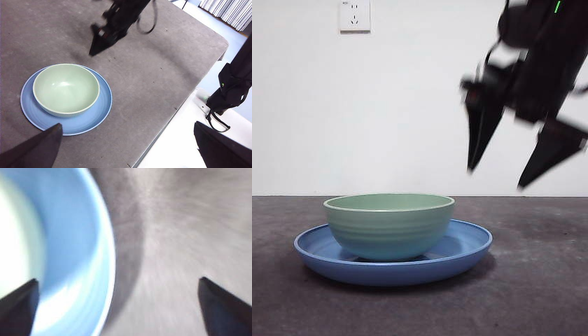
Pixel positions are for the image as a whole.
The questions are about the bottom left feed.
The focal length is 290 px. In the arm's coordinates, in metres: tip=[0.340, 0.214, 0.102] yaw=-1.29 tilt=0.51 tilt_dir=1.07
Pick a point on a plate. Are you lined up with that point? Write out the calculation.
Plate: at (76, 225)
Spot straight below the gripper: (159, 262)
Error right in the picture ≈ -0.052 m
Error up in the picture ≈ 0.022 m
Picture right, in the arm's axes = (cos(yaw), sin(yaw)) = (cos(-1.29), sin(-1.29)) = (0.277, -0.961)
Picture up, in the arm's axes = (-sin(yaw), cos(yaw)) = (0.961, 0.277)
Move = error right × picture right + error up × picture up = -0.052 × (0.277, -0.961) + 0.022 × (0.961, 0.277) = (0.007, 0.056) m
Goal = tip + move = (0.340, 0.214) + (0.007, 0.056) = (0.347, 0.270) m
Distance to move = √(0.007² + 0.056²) = 0.056 m
Lined up (within 0.02 m)? 0.056 ≥ 0.02, so no
